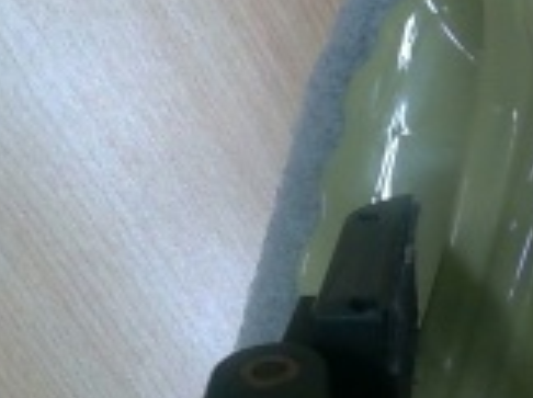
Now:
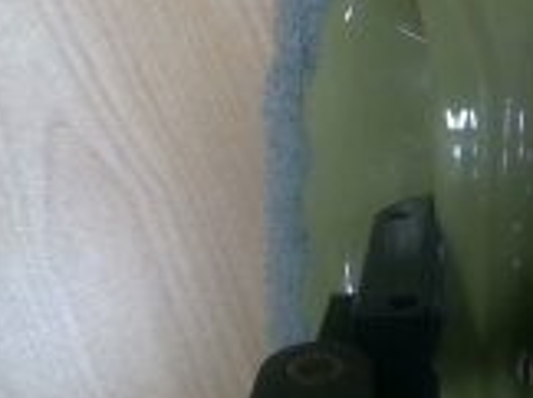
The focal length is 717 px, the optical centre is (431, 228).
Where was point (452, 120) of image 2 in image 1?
moved
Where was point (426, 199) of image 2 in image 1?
moved
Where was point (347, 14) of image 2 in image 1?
moved
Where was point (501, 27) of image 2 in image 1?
moved
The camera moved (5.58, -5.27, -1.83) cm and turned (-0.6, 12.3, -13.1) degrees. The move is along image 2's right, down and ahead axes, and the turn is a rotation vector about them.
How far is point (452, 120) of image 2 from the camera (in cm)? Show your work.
Match in image 1: it moved, so can't triangulate
Depth by eye ≈ 9.5 cm
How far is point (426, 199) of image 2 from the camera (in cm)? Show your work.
Match in image 1: it moved, so can't triangulate
Depth by eye ≈ 10.2 cm
